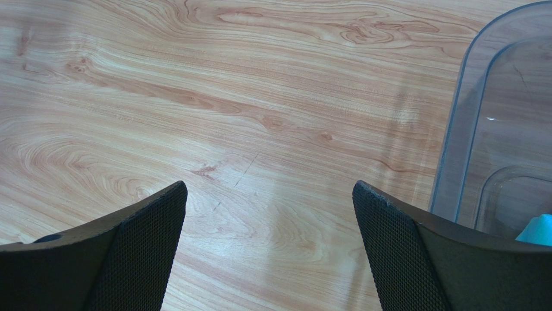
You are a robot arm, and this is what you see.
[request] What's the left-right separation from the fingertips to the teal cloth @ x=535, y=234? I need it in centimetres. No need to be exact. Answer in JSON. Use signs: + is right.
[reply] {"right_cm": 15}
